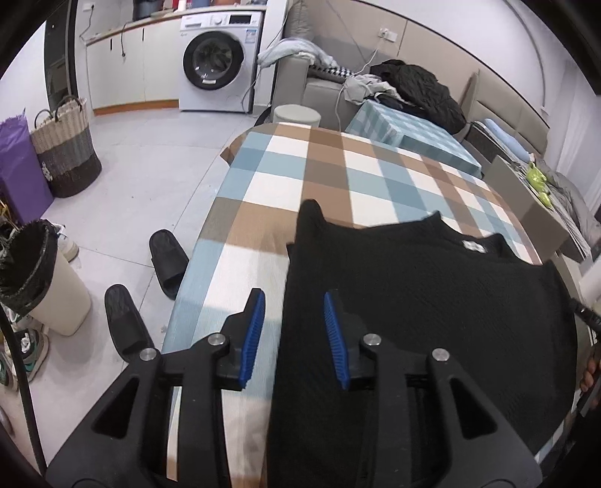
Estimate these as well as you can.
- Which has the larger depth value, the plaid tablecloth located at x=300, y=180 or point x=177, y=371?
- The plaid tablecloth located at x=300, y=180.
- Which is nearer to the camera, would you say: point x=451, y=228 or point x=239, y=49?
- Point x=451, y=228.
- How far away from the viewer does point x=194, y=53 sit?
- About 1.403m.
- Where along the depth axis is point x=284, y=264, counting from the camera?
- About 0.233m.
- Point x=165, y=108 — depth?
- About 1.900m.
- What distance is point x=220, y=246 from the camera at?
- About 0.236m.
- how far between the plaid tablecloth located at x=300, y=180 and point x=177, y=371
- About 0.300m.
